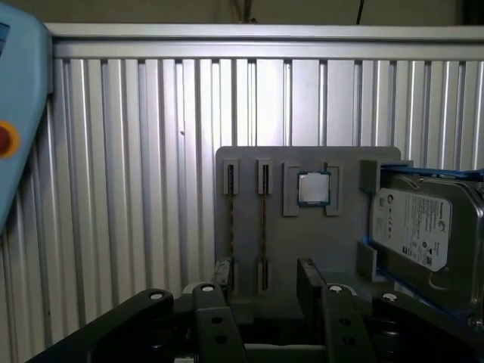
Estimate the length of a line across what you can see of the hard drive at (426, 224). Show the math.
True span ≈ 10.0 cm
Edges: (426, 176), (426, 299)
Span in pixels = 299 - 176 = 123 px
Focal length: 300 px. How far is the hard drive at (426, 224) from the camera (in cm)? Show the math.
Distance = focal length × true span / span in pixels = 300 × 10.0 / 123 = 24.4 cm
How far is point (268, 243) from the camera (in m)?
0.34
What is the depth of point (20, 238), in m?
0.33
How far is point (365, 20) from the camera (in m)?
0.34
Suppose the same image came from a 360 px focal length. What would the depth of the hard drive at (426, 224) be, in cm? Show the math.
Distance = focal length × true span / span in pixels = 360 × 10.0 / 123 = 29.3 cm
